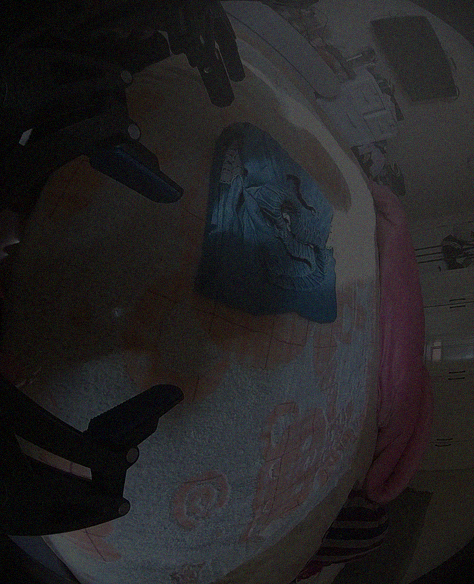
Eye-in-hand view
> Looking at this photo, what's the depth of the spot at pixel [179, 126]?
about 17.5 cm
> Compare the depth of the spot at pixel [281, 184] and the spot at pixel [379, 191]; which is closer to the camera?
the spot at pixel [281, 184]
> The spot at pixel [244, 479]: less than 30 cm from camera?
yes
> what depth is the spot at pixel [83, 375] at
about 10.6 cm
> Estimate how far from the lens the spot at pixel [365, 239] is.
about 59.2 cm
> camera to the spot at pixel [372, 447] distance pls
about 72.6 cm
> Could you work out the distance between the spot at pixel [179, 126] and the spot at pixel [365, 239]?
about 60.3 cm
